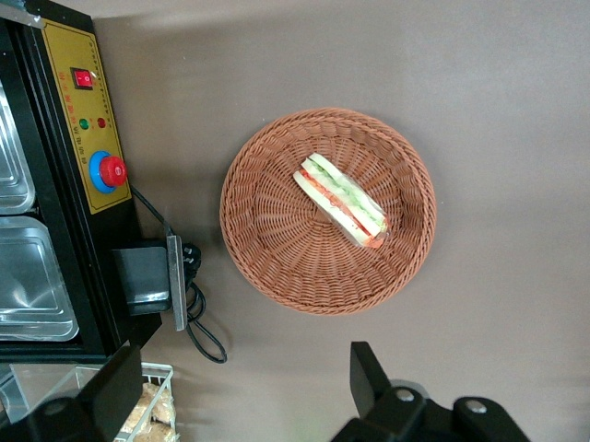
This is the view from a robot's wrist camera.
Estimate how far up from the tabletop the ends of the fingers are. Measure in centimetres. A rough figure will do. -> 39 centimeters.
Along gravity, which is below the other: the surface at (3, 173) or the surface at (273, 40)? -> The surface at (273, 40).
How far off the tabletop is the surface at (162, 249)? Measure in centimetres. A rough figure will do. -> 7 centimeters.
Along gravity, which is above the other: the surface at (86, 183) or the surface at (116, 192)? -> The surface at (86, 183).
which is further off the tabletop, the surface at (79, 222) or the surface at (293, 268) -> The surface at (79, 222).
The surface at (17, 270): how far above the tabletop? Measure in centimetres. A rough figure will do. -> 11 centimeters.
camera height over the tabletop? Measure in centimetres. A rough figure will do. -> 53 centimeters.
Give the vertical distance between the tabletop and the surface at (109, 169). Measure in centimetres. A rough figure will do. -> 7 centimeters.
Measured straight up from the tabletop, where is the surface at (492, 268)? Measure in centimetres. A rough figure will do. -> 0 centimeters.
